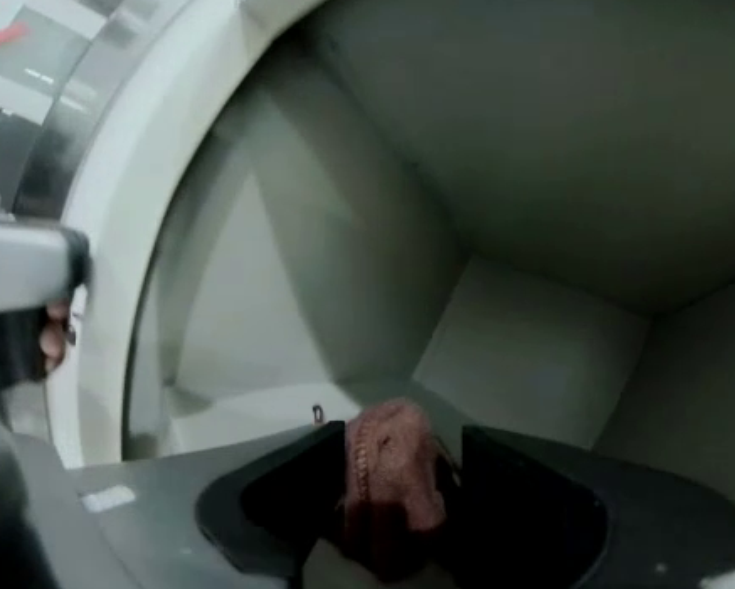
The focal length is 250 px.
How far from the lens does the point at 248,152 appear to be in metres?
0.146

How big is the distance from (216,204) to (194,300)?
63 mm

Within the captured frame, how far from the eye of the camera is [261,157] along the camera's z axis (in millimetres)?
152

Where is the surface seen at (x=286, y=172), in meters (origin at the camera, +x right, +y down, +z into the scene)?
(-0.057, -0.084, 0.166)

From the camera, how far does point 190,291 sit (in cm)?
15.3

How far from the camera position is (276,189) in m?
0.166

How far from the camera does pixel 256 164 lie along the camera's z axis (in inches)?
5.98

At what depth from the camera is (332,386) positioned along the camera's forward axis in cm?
25.8

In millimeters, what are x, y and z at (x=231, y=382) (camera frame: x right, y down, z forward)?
(-109, 68, 186)

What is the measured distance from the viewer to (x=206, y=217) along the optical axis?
0.145m

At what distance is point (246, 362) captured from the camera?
192 millimetres

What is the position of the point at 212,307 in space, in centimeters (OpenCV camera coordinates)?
(-10.7, 0.8, 16.5)

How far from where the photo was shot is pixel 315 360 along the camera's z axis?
9.40 inches
